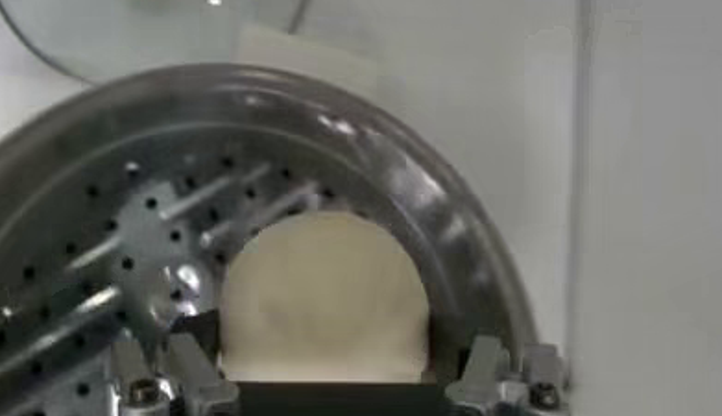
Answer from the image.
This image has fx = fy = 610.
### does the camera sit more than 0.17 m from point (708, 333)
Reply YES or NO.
YES

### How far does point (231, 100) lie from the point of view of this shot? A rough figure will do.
0.30 m

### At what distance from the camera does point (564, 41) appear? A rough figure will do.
0.60 m

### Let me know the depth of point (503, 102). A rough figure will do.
0.57 m

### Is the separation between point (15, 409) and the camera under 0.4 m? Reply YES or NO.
YES

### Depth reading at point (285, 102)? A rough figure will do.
0.30 m

